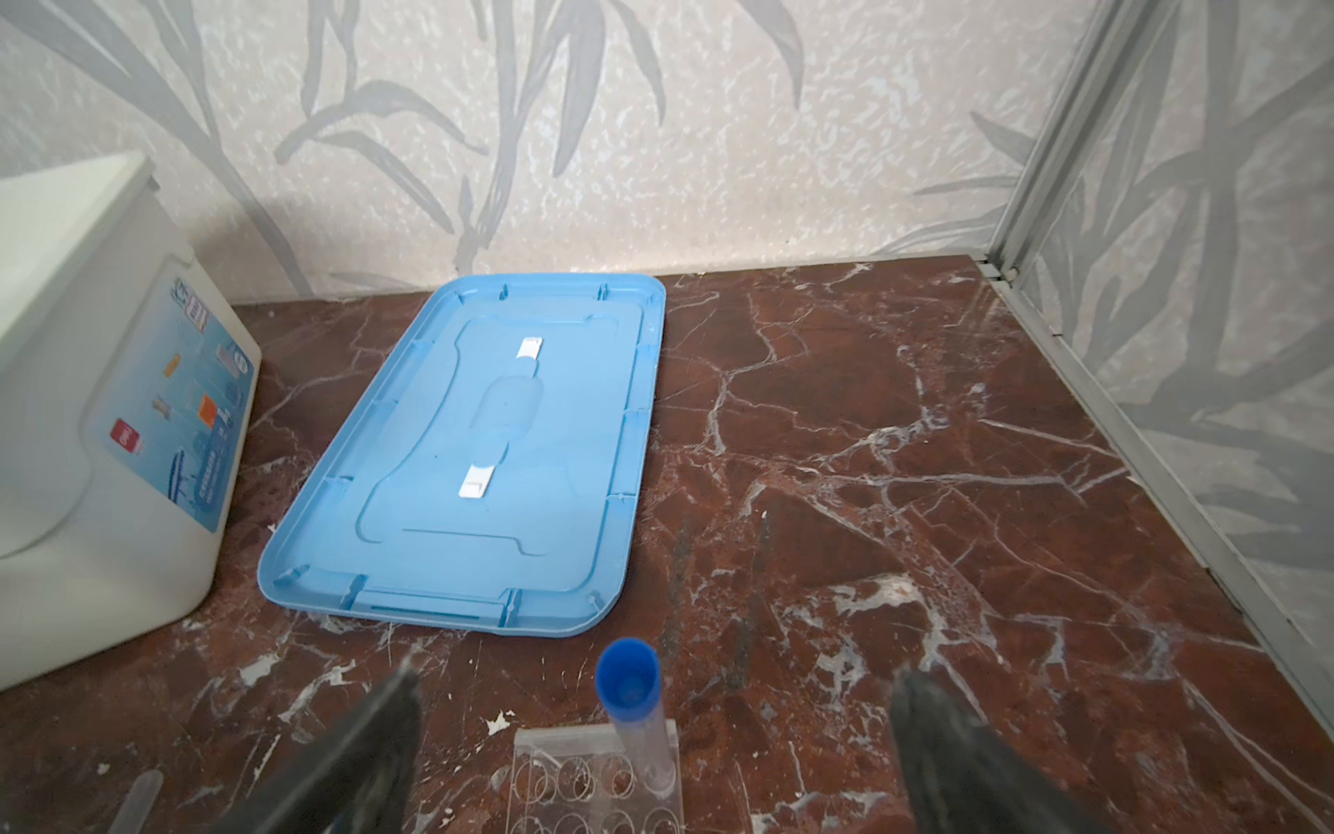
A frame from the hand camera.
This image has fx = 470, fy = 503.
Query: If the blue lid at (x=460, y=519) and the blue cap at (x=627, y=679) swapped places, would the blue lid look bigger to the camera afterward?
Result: yes
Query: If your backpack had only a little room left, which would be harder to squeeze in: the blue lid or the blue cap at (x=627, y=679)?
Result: the blue lid
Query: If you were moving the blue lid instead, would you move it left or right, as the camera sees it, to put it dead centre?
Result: right
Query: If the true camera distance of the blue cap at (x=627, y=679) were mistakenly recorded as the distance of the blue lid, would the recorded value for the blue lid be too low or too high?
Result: too low
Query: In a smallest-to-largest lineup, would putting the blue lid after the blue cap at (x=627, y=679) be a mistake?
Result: no
